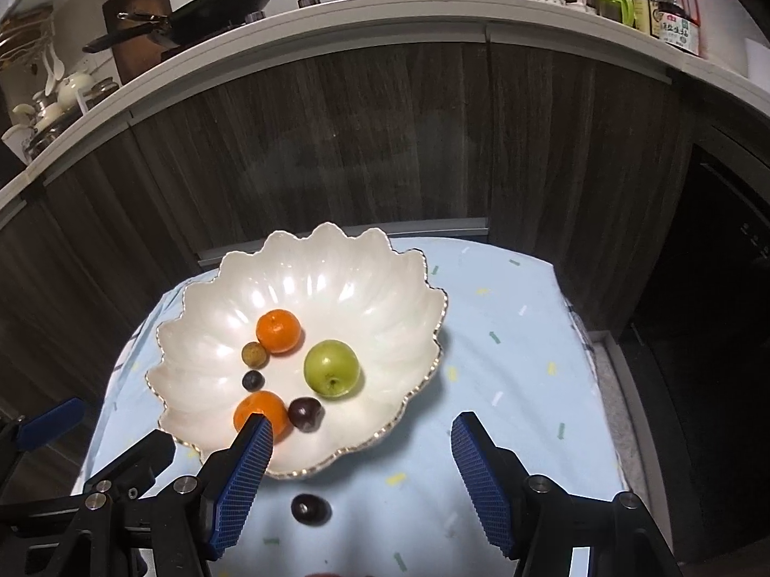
Input: From where this photo was taken, how far away is the green apple?
A) 0.544 meters B) 0.134 meters C) 0.270 meters D) 0.066 meters
Output: C) 0.270 meters
Input: How wide is the green apple, for grasping purposes?
A) 0.048 meters B) 0.021 meters C) 0.032 meters D) 0.074 meters
Output: A) 0.048 meters
Input: Can you measure the green apple at (330, 368) to the bowl at (355, 291)?
A) 0.235 meters B) 0.120 meters C) 0.061 meters
Output: B) 0.120 meters
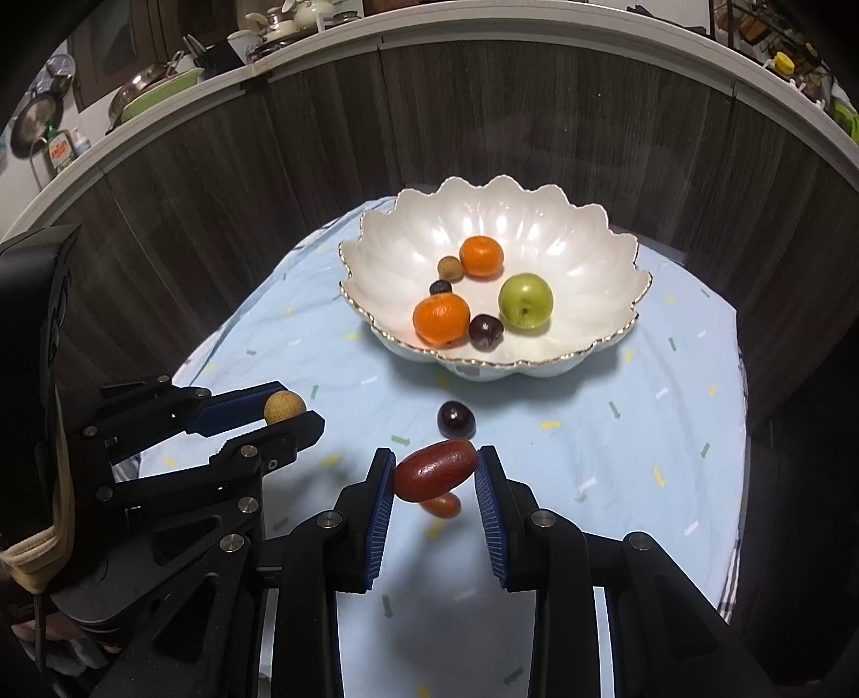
Input: From where this photo was taken, how far away is the dark red oblong fruit at (443, 466)?
A) 0.112 meters B) 0.056 meters
Output: A) 0.112 meters
Input: Can you measure the light blue cloth at (637, 440) to the white scalloped bowl at (553, 238)?
A) 0.598 meters B) 0.235 meters C) 0.375 meters D) 0.953 meters
Output: B) 0.235 meters
